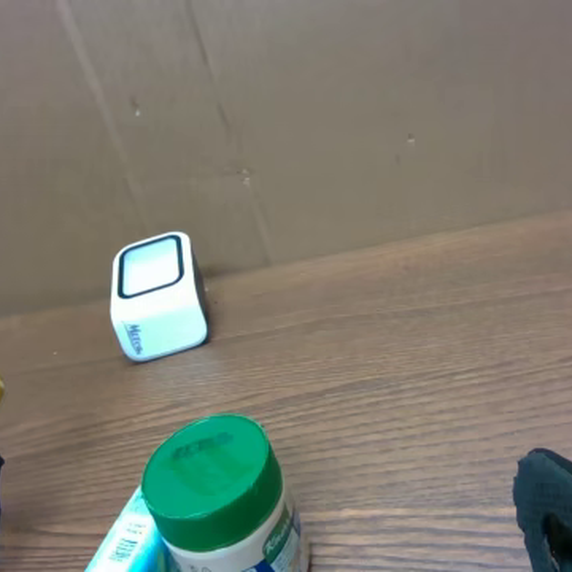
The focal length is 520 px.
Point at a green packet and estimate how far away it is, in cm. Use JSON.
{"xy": [132, 548], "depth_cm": 26.1}
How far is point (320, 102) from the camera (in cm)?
56.1
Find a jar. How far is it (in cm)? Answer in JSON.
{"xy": [213, 485], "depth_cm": 23.7}
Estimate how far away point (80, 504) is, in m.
0.37
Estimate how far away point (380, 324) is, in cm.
46.8
